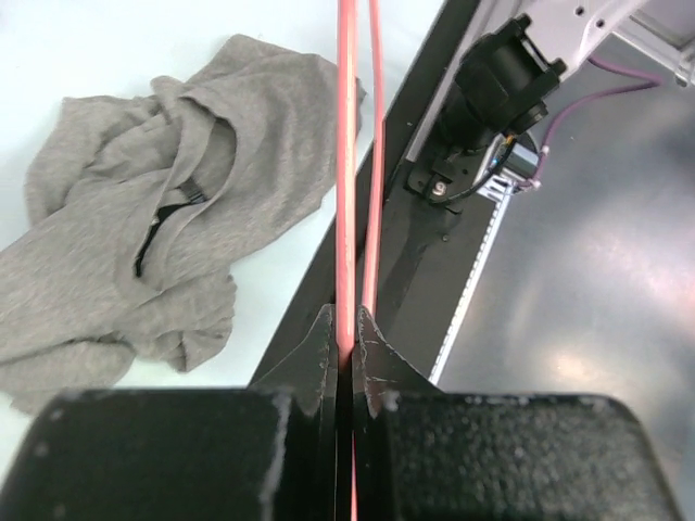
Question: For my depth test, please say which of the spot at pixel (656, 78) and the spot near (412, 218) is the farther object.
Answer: spot at pixel (656, 78)

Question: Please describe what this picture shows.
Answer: A gripper with black fingers is positioned above a crumpled grey cloth on a white surface, with a pink-red strand running down the centre and black mechanical equipment with a purple cable at the upper right.

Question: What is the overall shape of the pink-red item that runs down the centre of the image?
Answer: Long, thin and straight

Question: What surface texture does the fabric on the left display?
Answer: Wrinkled, with a heathered appearance

